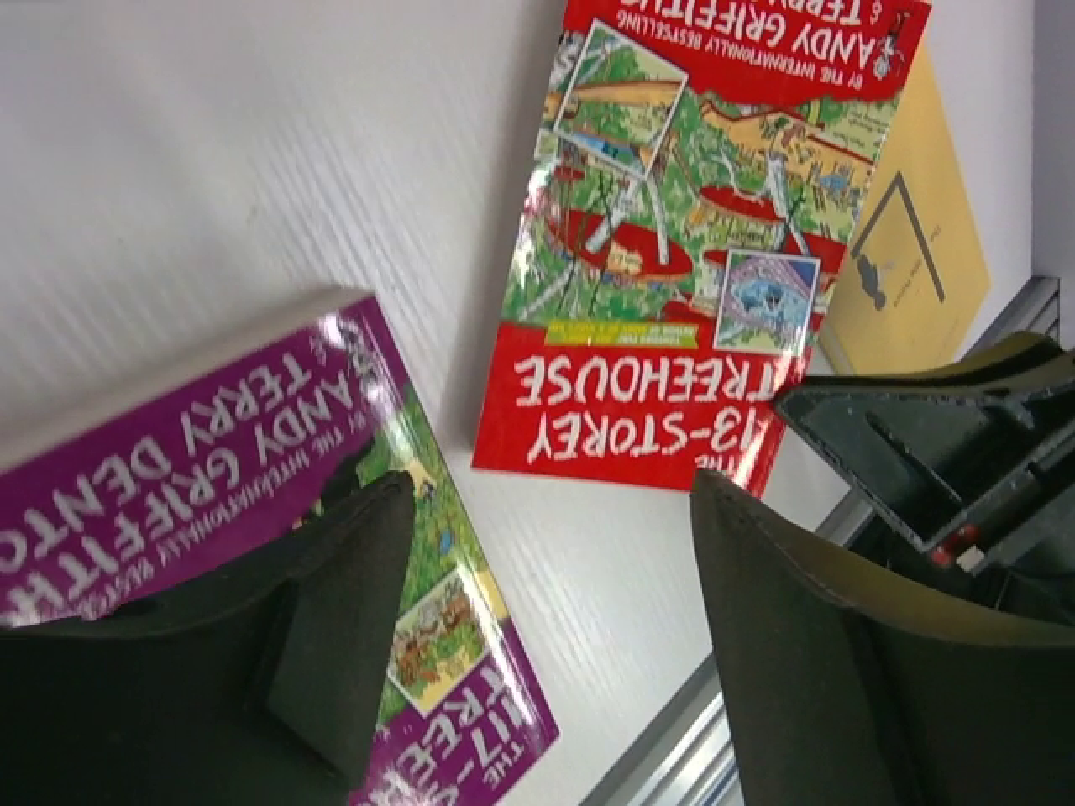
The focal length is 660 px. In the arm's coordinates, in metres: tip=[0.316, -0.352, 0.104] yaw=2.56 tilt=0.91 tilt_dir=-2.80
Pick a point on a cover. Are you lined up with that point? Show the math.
Cover: at (714, 130)
Spot straight below the gripper: (422, 435)
Error right in the image ≈ 0.108 m
Error up in the image ≈ 0.097 m
Image right, in the arm's axes = (cos(yaw), sin(yaw)) = (cos(2.56), sin(2.56)) = (-0.836, 0.549)
Image up, in the arm's axes = (-sin(yaw), cos(yaw)) = (-0.549, -0.836)
Move = error right · image right + error up · image up = 0.108 · (-0.836, 0.549) + 0.097 · (-0.549, -0.836) = (-0.144, -0.022) m
Target = tip + move = (0.316, -0.352) + (-0.144, -0.022) = (0.172, -0.374) m
Length of the move = √((-0.144)² + (-0.022)²) = 0.146 m
Lined up (within 0.02 m)? 0.146 ≥ 0.02, so no
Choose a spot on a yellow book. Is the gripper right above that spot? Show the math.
Yellow book: at (912, 286)
Spot straight below the gripper: (422, 435)
Error right in the image ≈ 0.329 m
Error up in the image ≈ 0.039 m
Image right, in the arm's axes = (cos(yaw), sin(yaw)) = (cos(2.56), sin(2.56)) = (-0.836, 0.549)
Image up, in the arm's axes = (-sin(yaw), cos(yaw)) = (-0.549, -0.836)
Move = error right · image right + error up · image up = 0.329 · (-0.836, 0.549) + 0.039 · (-0.549, -0.836) = (-0.296, 0.148) m
Target = tip + move = (0.316, -0.352) + (-0.296, 0.148) = (0.020, -0.204) m
Length of the move = √((-0.296)² + 0.148²) = 0.331 m
Lined up (within 0.02 m)? 0.331 ≥ 0.02, so no
